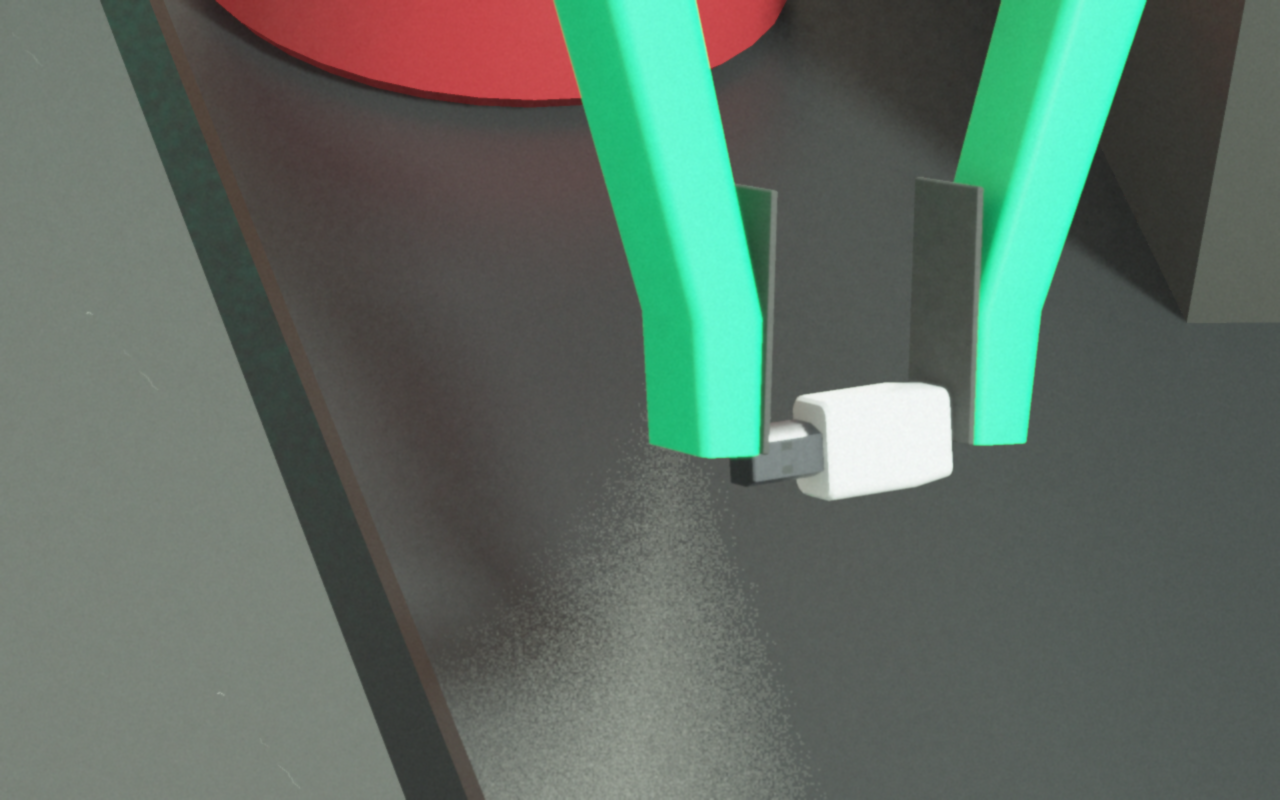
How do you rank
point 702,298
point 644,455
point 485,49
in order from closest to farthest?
point 702,298 → point 644,455 → point 485,49

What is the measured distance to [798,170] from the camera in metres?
1.004

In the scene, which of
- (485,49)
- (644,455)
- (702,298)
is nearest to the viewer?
(702,298)

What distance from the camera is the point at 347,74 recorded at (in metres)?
1.013

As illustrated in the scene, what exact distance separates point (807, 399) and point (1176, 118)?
0.751 ft

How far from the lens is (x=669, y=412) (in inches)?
29.67

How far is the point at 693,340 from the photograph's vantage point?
2.444ft

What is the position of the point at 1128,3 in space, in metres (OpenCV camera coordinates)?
(0.072, -0.059, 0.771)

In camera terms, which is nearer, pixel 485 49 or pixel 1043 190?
pixel 1043 190

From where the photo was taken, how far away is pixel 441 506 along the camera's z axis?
893mm

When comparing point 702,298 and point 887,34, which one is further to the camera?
point 887,34

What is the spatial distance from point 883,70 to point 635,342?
122mm

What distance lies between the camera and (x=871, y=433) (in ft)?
2.507

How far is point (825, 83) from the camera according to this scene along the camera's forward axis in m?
1.034

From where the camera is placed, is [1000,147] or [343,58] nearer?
[1000,147]

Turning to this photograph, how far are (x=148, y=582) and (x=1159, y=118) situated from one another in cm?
112.6

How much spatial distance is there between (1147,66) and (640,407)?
134mm

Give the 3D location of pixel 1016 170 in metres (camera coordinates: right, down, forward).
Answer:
(0.055, -0.034, 0.768)

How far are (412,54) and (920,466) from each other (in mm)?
262

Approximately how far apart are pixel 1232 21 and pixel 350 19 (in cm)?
17.5

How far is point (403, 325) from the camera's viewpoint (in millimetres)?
942

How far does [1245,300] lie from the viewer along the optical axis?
0.969 metres

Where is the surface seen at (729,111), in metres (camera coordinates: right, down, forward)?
(0.018, -0.056, 1.021)
